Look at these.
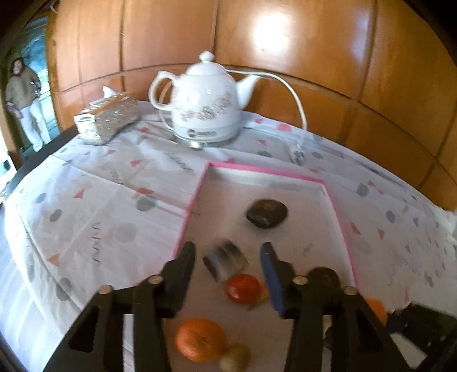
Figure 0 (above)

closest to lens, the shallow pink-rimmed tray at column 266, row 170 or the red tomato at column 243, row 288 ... red tomato
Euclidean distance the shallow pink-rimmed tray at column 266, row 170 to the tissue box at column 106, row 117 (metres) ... 0.390
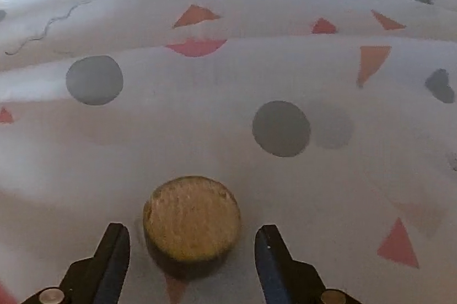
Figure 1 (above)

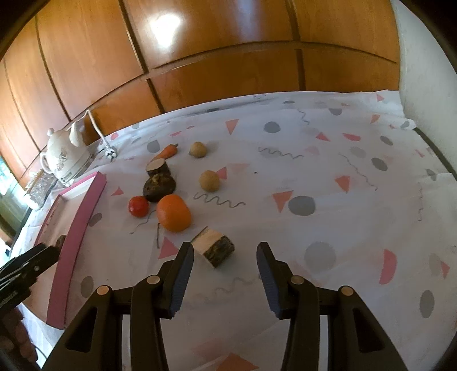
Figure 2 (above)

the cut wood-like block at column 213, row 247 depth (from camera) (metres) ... 0.134
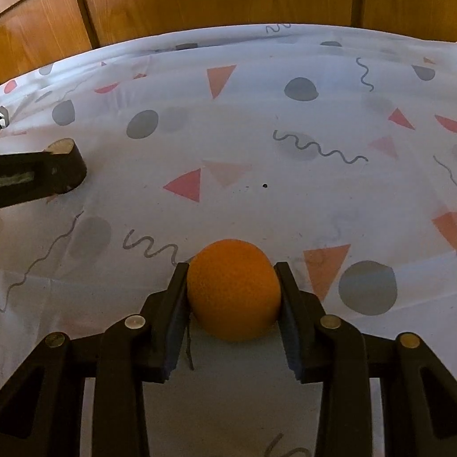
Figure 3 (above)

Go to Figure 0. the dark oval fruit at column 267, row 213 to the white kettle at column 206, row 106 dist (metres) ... 0.217
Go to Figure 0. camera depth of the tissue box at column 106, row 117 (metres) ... 0.318
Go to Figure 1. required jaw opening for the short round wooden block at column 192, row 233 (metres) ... 0.034
